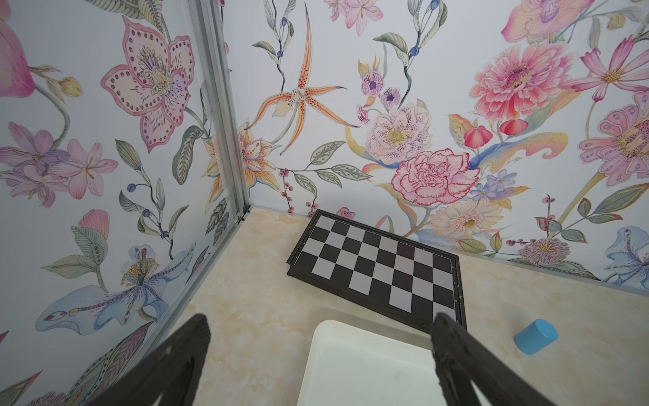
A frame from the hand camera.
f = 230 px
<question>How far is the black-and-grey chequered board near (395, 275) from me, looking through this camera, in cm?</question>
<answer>From where the picture was taken, the black-and-grey chequered board near (395, 275) is about 42.4 cm away.</answer>
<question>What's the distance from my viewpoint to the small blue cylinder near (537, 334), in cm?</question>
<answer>The distance between the lens and the small blue cylinder near (537, 334) is 35.0 cm.</answer>
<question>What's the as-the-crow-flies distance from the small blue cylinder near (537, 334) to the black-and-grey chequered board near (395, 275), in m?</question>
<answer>As the crow flies, the small blue cylinder near (537, 334) to the black-and-grey chequered board near (395, 275) is 0.218 m.</answer>
